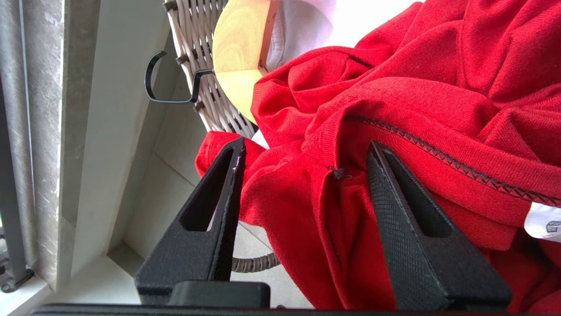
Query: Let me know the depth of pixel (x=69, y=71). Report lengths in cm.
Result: 39.5
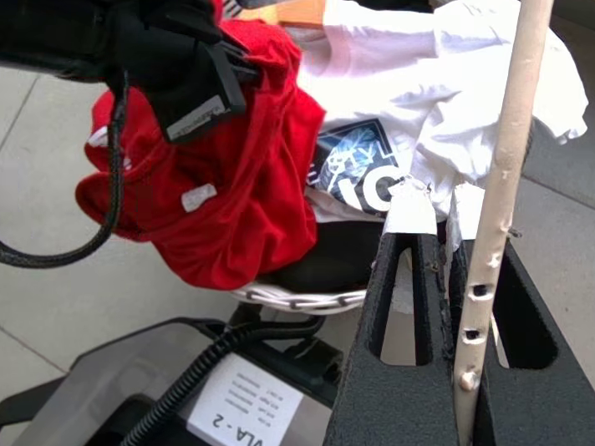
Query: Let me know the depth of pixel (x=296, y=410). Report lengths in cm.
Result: 55.8
